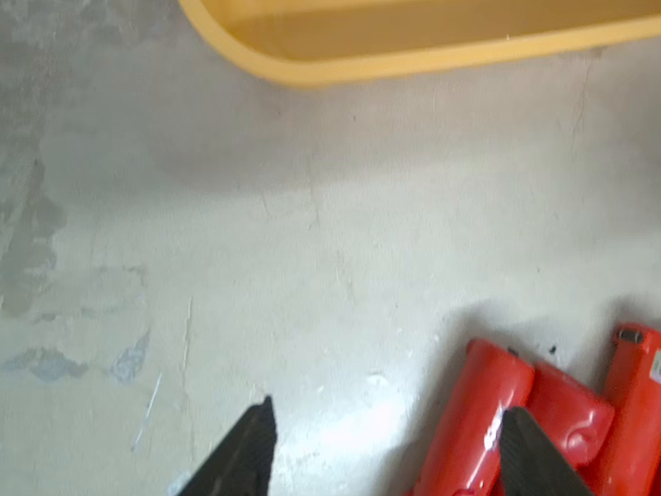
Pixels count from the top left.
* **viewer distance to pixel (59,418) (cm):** 24.7
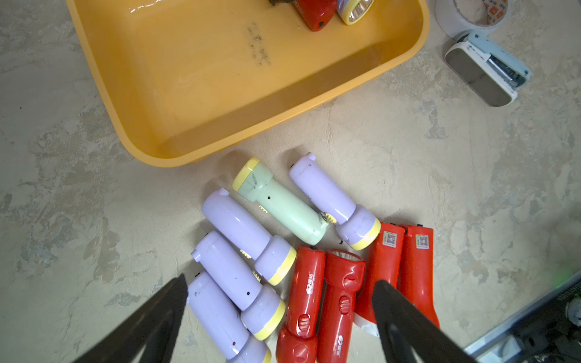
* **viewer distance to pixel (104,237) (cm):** 25.4
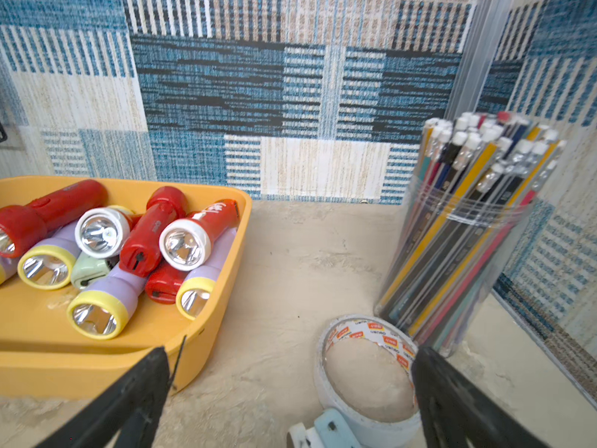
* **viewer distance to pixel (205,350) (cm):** 19.2
